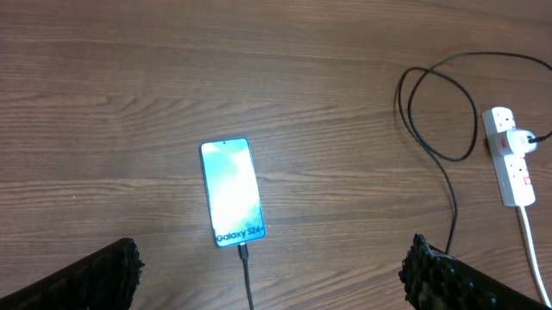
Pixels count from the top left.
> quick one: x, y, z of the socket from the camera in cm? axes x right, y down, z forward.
(46.5, -7.0, 58.0)
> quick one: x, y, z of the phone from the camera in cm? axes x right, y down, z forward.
(-7.6, 0.5, 43.0)
